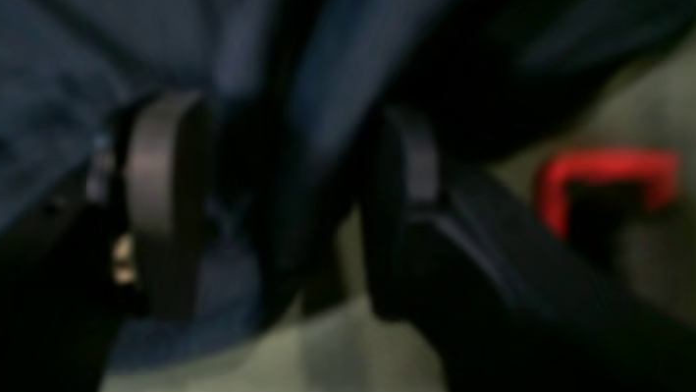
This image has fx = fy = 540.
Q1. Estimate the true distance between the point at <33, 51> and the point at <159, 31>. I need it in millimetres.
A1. 34 millimetres

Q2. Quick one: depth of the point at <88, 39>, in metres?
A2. 0.124 metres

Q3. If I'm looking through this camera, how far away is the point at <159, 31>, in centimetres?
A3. 12.4 centimetres

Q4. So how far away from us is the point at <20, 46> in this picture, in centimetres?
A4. 12.6 centimetres

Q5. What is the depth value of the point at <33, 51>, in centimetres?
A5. 12.6 centimetres

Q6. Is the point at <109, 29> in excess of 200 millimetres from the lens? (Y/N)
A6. N

